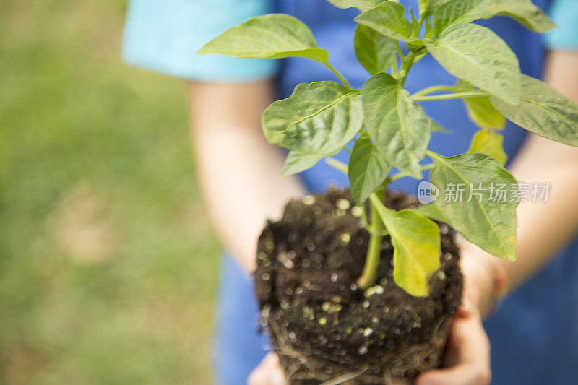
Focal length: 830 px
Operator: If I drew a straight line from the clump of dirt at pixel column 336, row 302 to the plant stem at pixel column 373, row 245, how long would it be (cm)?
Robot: 3.9 cm
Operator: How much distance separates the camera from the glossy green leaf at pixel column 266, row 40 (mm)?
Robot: 376 mm
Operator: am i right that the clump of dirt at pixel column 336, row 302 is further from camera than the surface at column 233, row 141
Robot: no
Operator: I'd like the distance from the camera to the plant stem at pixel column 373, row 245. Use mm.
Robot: 434 mm
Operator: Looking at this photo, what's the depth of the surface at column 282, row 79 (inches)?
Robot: 24.1 in
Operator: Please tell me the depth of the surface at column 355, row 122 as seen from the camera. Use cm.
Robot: 35.0 cm
